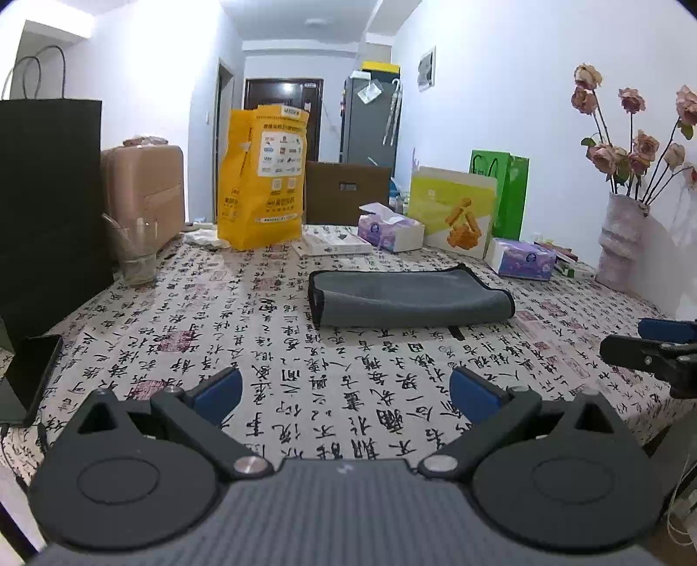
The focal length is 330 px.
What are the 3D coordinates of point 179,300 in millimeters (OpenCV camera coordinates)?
(-245, 13, 431)

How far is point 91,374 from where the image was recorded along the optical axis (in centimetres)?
25.8

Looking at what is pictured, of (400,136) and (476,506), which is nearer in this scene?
(476,506)

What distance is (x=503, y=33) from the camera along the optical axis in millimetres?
1077

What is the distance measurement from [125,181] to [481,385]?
59.8cm

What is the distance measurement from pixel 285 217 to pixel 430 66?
7.182 ft

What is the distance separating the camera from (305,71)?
4.03 metres

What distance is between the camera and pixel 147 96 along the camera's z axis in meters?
2.12

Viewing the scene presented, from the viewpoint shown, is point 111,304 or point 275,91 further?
point 275,91

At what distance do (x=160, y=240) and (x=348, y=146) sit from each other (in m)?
2.87

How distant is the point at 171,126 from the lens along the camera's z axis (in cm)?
229.3

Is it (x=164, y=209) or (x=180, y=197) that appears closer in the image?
(x=164, y=209)

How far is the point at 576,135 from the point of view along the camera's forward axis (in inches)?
32.22

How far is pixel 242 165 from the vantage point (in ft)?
2.00

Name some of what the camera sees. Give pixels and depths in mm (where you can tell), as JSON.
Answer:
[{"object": "calligraphy-print cloth", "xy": [270, 348], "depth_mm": 349}, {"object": "black paper bag", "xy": [49, 204]}, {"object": "tan case", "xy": [146, 191], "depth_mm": 504}, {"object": "grey towel", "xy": [409, 298]}, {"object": "yellow bag", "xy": [262, 196], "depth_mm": 623}, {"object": "flower vase", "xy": [621, 244], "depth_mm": 569}]

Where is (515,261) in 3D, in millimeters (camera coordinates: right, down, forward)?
(346, -60, 602)

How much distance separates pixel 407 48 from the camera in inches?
100.12

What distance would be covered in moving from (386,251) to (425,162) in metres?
1.94
